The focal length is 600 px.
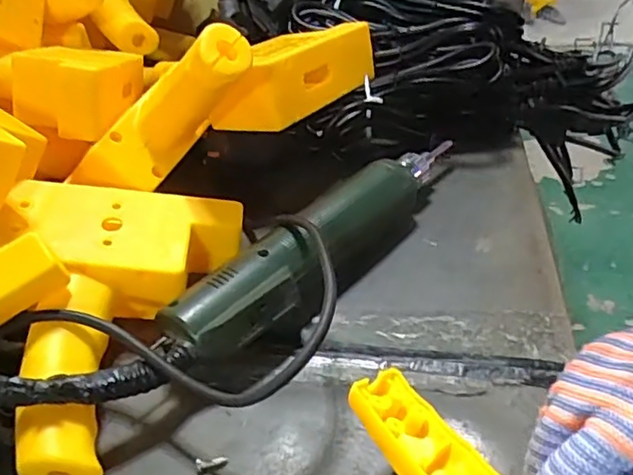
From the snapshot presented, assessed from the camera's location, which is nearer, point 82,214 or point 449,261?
point 82,214

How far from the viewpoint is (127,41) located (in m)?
0.471

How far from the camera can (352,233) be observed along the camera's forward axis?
1.164 feet

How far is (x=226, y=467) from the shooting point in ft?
0.857

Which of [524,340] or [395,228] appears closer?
[524,340]

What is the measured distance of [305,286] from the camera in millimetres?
323

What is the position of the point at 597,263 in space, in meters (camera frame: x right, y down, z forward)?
(0.702, 0.065, 1.508)

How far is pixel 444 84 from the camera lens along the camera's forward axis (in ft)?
1.470

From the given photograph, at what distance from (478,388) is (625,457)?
15.3 cm

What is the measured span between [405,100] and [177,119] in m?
0.183

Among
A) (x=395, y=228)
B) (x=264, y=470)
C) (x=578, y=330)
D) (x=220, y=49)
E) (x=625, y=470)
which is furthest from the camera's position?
(x=578, y=330)

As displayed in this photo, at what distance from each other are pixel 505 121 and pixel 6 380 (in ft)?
1.233

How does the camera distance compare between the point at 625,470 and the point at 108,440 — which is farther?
the point at 108,440

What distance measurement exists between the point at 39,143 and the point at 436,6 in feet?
1.108

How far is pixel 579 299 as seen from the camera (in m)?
1.456

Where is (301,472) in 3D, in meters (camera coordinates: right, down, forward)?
(-0.006, 0.100, 0.257)

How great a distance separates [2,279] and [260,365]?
126mm

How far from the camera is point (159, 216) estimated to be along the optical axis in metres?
0.331

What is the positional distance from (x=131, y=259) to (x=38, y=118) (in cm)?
13.0

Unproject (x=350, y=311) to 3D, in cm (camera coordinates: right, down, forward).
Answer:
(1.9, 4.1, 33.4)

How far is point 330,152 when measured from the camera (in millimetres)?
438

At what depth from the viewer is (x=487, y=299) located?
1.101ft

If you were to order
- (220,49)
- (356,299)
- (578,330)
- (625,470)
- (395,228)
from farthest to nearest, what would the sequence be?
(578,330) → (395,228) → (356,299) → (220,49) → (625,470)
